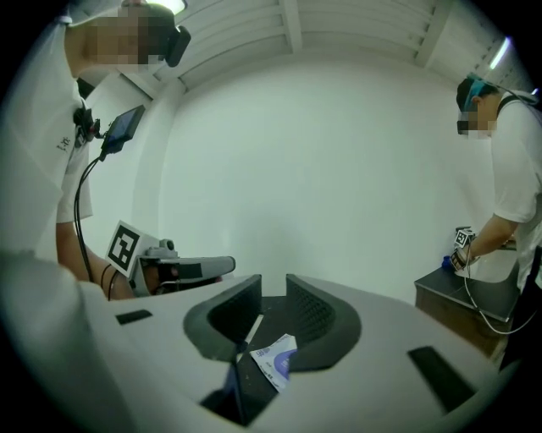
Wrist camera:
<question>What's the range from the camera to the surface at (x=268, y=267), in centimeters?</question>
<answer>About 54.5 cm</answer>
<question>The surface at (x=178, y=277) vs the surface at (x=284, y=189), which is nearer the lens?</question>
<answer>The surface at (x=178, y=277)</answer>
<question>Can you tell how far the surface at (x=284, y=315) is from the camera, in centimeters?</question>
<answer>About 35.0 cm</answer>
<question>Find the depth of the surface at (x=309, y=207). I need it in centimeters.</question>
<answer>About 54.4 cm</answer>
